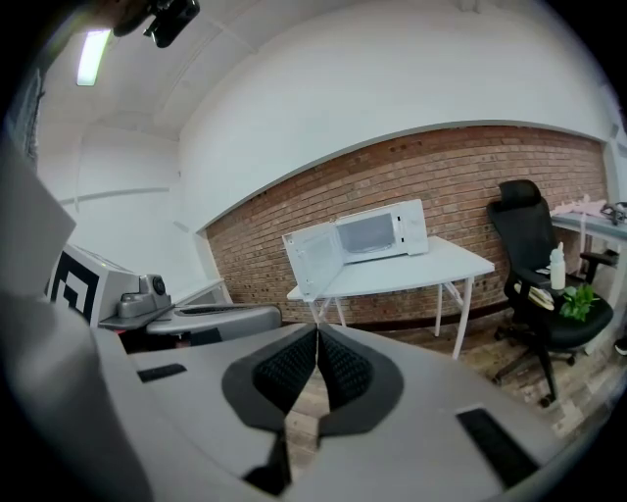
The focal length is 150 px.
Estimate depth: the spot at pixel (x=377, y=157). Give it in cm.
about 87.7 cm
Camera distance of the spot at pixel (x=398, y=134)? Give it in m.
about 0.715 m
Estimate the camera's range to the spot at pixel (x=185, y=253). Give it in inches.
about 67.1 in
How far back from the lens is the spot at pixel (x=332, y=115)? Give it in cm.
about 78.6 cm
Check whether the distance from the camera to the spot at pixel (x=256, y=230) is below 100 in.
yep
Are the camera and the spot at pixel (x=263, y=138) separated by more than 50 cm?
yep
